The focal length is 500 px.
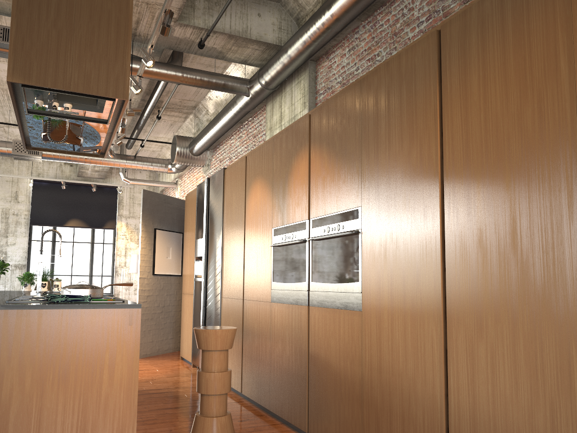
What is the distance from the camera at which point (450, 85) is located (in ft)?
9.84

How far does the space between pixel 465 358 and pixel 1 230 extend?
1529 centimetres

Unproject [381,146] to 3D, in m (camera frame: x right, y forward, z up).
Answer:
(0.67, 3.63, 0.63)

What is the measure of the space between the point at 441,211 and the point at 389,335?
0.95 meters

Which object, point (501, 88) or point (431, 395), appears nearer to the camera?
point (501, 88)

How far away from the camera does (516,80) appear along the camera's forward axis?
2557 millimetres

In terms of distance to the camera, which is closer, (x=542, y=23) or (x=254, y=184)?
(x=542, y=23)

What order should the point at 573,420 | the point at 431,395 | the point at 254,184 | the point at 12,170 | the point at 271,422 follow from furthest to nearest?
1. the point at 12,170
2. the point at 254,184
3. the point at 271,422
4. the point at 431,395
5. the point at 573,420

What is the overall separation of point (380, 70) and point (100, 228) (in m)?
13.8

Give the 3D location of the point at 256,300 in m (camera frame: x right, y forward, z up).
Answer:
(-0.37, 5.74, -0.78)

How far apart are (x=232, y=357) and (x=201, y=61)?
17.3 feet

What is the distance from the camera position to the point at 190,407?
220 inches

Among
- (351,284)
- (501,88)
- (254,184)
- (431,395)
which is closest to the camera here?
(501,88)

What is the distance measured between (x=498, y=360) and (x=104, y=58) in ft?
9.32

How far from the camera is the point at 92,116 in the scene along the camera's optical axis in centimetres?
345

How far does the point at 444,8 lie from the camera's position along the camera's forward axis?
14.5 feet

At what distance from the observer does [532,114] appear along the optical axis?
96.9 inches

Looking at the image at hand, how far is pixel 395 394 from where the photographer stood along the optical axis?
3.32 meters

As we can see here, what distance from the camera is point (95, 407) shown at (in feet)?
9.21

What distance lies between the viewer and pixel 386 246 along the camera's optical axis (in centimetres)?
350

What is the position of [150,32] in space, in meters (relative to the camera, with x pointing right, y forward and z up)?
(-1.82, 6.60, 2.64)

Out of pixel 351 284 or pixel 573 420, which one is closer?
pixel 573 420

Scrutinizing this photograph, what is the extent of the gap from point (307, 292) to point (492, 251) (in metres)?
2.18
